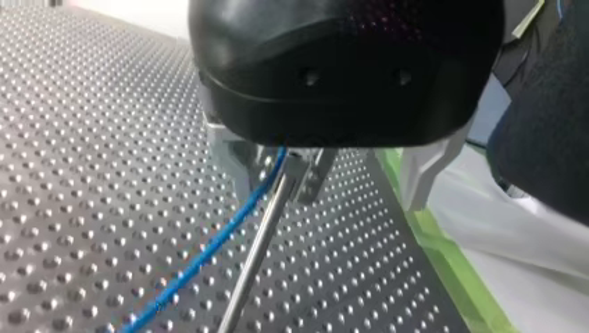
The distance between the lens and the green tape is 356mm.
